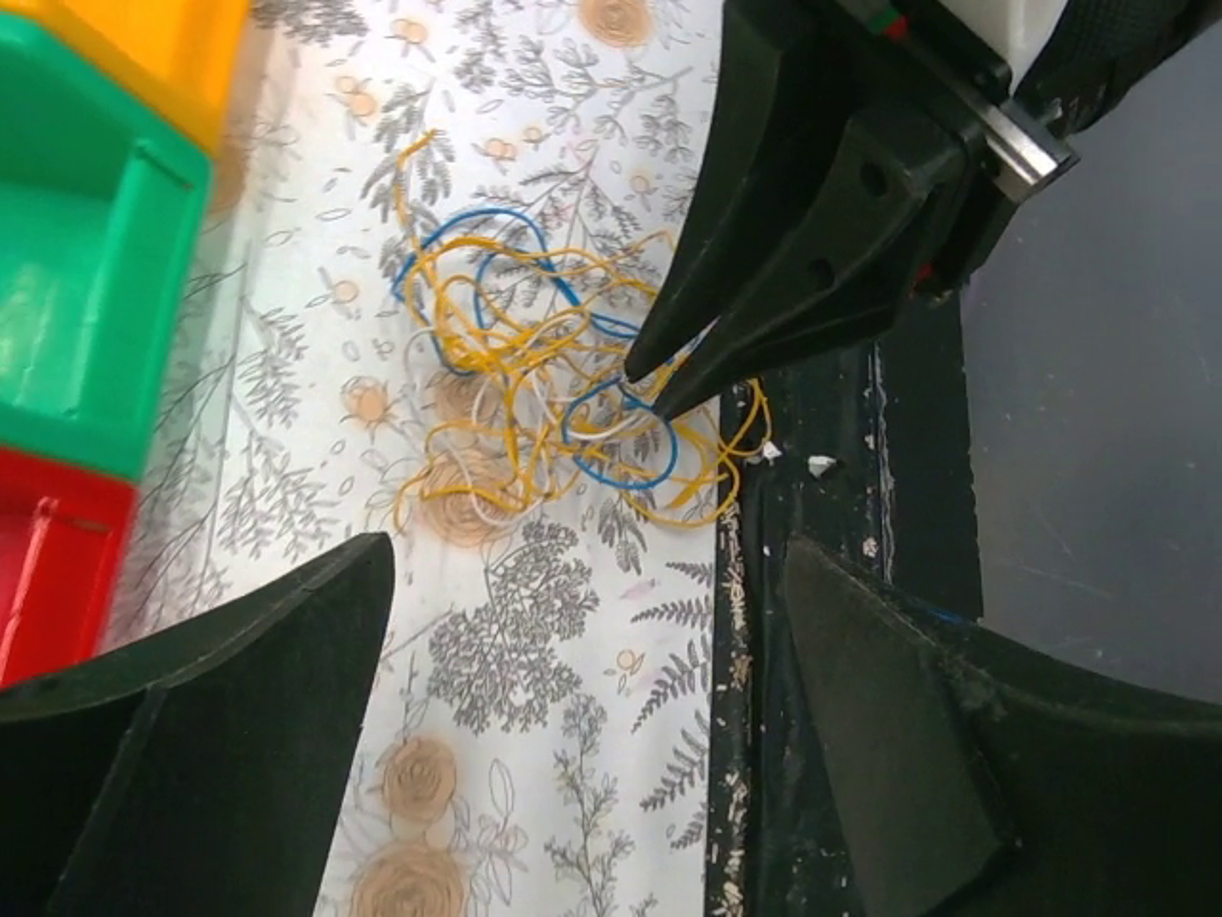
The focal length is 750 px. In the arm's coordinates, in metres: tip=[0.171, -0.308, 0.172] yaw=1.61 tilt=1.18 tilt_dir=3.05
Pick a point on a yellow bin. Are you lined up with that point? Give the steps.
Yellow bin: at (167, 48)
Going straight down, the gripper lands at: (477, 615)
Gap right in the picture ≈ -0.124 m
Gap up in the picture ≈ 0.183 m
Picture right, in the arm's axes = (cos(yaw), sin(yaw)) = (cos(1.61), sin(1.61)) = (-0.039, 0.999)
Picture up, in the arm's axes = (-sin(yaw), cos(yaw)) = (-0.999, -0.039)
Move = gap right × picture right + gap up × picture up = -0.124 × (-0.039, 0.999) + 0.183 × (-0.999, -0.039) = (-0.178, -0.131) m
New position = tip + move = (0.171, -0.308) + (-0.178, -0.131) = (-0.007, -0.439) m
Length of the move = √((-0.178)² + (-0.131)²) = 0.221 m
Lined up (within 0.02 m)? 0.221 ≥ 0.02, so no
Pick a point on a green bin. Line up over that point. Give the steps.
Green bin: at (79, 230)
Going straight down, the gripper lands at: (477, 615)
Gap right in the picture ≈ -0.157 m
Gap up in the picture ≈ 0.135 m
Picture right, in the arm's axes = (cos(yaw), sin(yaw)) = (cos(1.61), sin(1.61)) = (-0.039, 0.999)
Picture up, in the arm's axes = (-sin(yaw), cos(yaw)) = (-0.999, -0.039)
Move = gap right × picture right + gap up × picture up = -0.157 × (-0.039, 0.999) + 0.135 × (-0.999, -0.039) = (-0.129, -0.162) m
New position = tip + move = (0.171, -0.308) + (-0.129, -0.162) = (0.042, -0.470) m
Length of the move = √((-0.129)² + (-0.162)²) = 0.207 m
Lined up before moving (within 0.02 m)? 0.207 ≥ 0.02, so no
